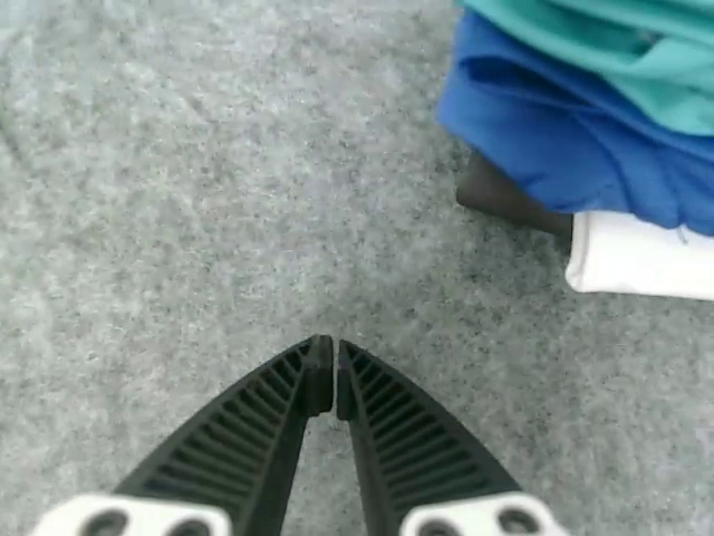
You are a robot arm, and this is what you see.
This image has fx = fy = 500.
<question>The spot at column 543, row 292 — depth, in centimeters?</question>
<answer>14.1 centimeters</answer>
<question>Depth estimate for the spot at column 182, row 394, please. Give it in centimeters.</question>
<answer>13.6 centimeters</answer>
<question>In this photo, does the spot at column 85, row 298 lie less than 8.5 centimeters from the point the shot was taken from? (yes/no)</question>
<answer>no</answer>
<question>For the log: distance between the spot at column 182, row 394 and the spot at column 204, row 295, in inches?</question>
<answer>1.1 inches</answer>
